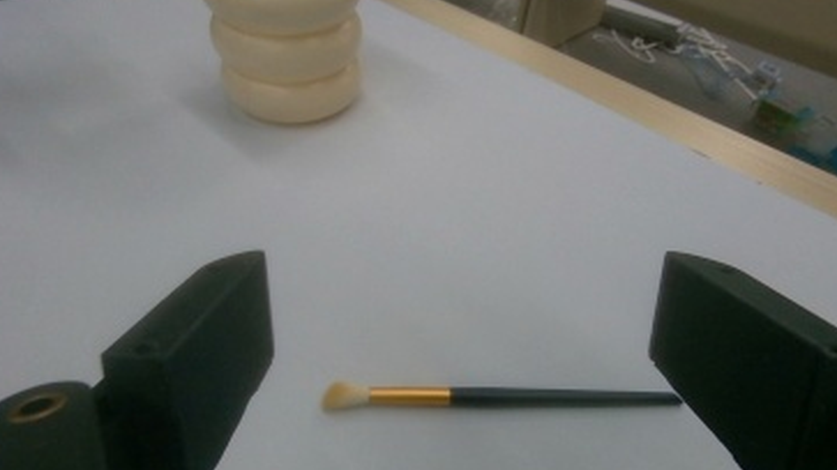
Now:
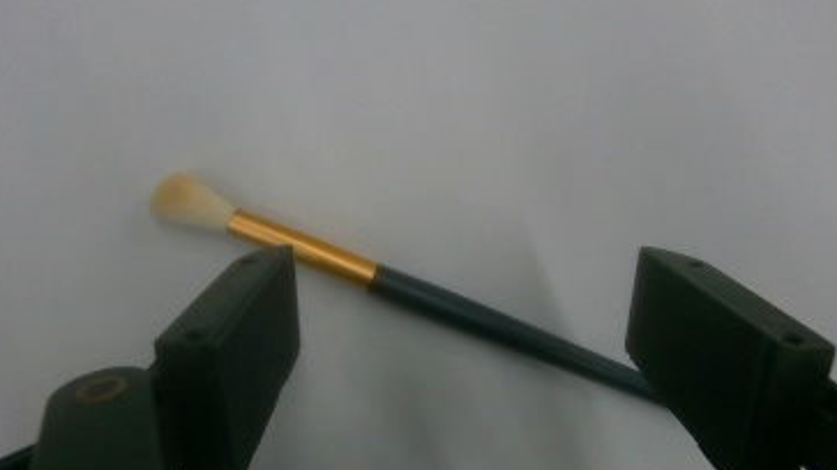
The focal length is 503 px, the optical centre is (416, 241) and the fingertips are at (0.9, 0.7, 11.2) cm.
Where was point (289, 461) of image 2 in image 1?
out of view
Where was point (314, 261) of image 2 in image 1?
[416, 397]
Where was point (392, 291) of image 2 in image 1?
[463, 398]
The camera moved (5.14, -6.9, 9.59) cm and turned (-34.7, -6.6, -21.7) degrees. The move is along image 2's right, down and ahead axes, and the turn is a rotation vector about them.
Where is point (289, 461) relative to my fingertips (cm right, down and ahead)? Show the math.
In image 1: out of view, so can't triangulate
Depth: about 12.1 cm
Right of the camera = (x - centre x) * depth / focal length = (289 - 416) * 12.1 / 503 = -3.1 cm
Down from the camera = (y - centre y) * depth / focal length = (461 - 241) * 12.1 / 503 = 5.3 cm
Offset = (right, down, depth) - fingertips = (-3.1, 5.3, 12.1) - (0.9, 0.7, 11.2) = (-4.0, 4.6, 0.9) cm
Would closing now pinch that exact spot? no
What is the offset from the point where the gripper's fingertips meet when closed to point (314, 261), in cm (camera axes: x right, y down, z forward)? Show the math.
In image 1: (416, 397)
Lens distortion: small
Without the rotation = (416, 397) rotated by (34.7, 6.6, 21.7) degrees = (476, 90)
Parallax in y = 90 - 261 = -171 px
Pixels from centre = 90 - 241 = -151 px
Depth = (focal length * move down - pixels from centre * move ahead) / parallax = (503 * (-6.9) - (-151) * 9.59) / (-171) = (-3470.7 - (-1448.09)) / (-171) = -2022.61 / (-171) = 11.8 cm
Right of the camera = (x - centre x) * depth / focal length = (314 - 416) * 11.8 / 503 = -2.4 cm
Down from the camera = (y - centre y) * depth / focal length = (261 - 241) * 11.8 / 503 = 0.5 cm
Offset = (right, down, depth) - fingertips = (-2.4, 0.5, 11.8) - (0.9, 0.7, 11.2) = (-3.3, -0.2, 0.6) cm
Would closing now pinch that exact spot? maybe
